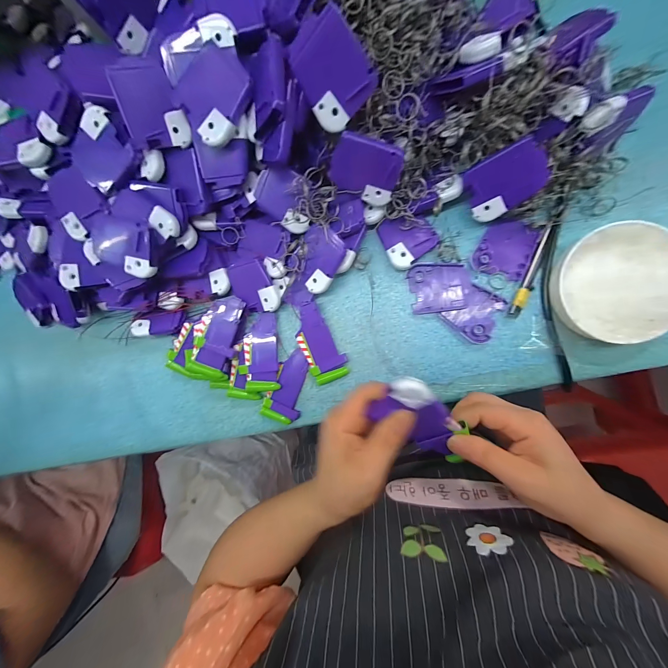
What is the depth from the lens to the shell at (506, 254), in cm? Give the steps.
Opposite edges: (516, 220), (495, 274)
Actual size across the line of sight: about 5.9 cm
Size in the image = sqrt((516 - 495)^2 + (274 - 220)^2) = 58 px
Focal length: about 280 px
Depth = focal length * actual size / size in the image = 280 * 5.9 / 58 = 28.5 cm
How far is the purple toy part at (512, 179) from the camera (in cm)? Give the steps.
Opposite edges: (469, 201), (548, 158)
Actual size across the line of sight: about 8.2 cm
Size in the image = sqrt((548 - 469)^2 + (201 - 158)^2) = 90 px
Depth = focal length * actual size / size in the image = 280 * 8.2 / 90 = 25.5 cm
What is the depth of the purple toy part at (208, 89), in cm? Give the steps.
Opposite edges: (213, 44), (213, 147)
Actual size across the line of sight: about 8.5 cm
Size in the image = 147 - 44 = 103 px
Depth = focal length * actual size / size in the image = 280 * 8.5 / 103 = 23.1 cm
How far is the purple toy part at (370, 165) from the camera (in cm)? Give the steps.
Opposite edges: (331, 154), (398, 182)
Actual size across the line of sight: about 6.5 cm
Size in the image = sqrt((398 - 331)^2 + (182 - 154)^2) = 73 px
Depth = focal length * actual size / size in the image = 280 * 6.5 / 73 = 24.9 cm
